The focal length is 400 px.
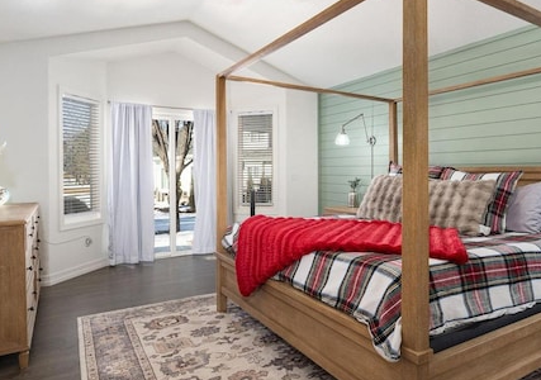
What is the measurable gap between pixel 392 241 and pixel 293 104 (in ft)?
12.5

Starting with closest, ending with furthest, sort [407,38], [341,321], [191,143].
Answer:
[407,38]
[341,321]
[191,143]

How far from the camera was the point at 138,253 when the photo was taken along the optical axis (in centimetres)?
547

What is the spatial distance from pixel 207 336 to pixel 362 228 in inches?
52.9

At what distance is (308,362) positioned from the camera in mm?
2452

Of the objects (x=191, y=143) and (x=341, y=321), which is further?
(x=191, y=143)

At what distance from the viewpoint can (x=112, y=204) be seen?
210 inches

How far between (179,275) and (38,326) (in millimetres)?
1655

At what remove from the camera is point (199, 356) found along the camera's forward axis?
102 inches

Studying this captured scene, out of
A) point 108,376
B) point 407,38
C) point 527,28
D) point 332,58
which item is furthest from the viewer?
point 332,58

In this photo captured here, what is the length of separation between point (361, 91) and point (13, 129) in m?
4.01

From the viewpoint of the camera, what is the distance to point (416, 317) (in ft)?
5.11

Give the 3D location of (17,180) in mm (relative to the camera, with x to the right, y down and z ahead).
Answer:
(-2608, -101, 4304)

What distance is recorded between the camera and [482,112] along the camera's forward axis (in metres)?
3.68

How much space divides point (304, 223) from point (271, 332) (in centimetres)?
83

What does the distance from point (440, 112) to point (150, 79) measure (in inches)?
148

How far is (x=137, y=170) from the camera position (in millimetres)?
5459

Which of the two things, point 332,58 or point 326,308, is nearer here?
point 326,308

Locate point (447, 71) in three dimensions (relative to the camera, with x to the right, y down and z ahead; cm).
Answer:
(183, -122, 402)

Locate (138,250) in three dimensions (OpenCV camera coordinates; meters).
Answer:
(-1.75, 0.80, 5.48)

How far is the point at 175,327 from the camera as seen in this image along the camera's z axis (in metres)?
3.08

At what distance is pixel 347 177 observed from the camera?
5354 millimetres

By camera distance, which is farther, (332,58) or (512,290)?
(332,58)
